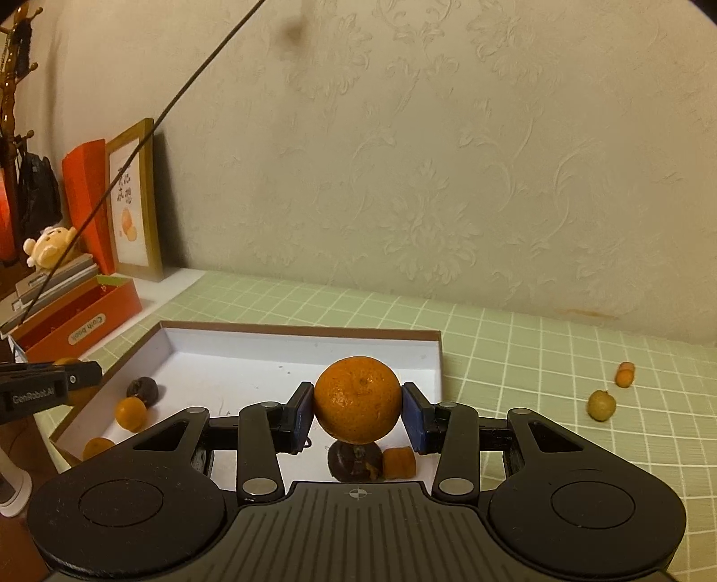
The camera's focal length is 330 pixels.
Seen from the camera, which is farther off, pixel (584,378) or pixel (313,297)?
Pixel (313,297)
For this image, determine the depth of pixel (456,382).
0.302 meters
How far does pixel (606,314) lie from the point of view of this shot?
0.354 meters
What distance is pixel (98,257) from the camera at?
0.694 meters
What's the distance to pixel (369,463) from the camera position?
0.208 meters
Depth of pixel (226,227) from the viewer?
0.572 meters
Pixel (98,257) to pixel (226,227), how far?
0.467 meters
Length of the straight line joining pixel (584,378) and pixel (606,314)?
0.141 meters
